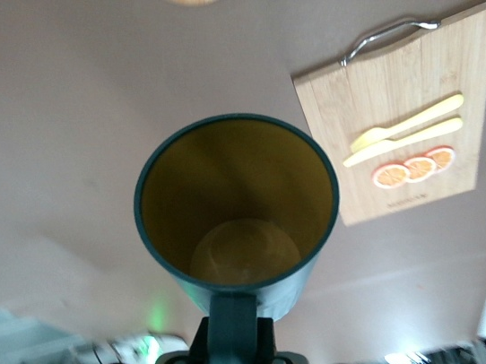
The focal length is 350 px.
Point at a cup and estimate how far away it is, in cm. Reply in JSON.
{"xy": [238, 206], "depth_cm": 21.0}
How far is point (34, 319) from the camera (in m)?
0.93
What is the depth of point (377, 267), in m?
0.85
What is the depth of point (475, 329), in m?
1.28
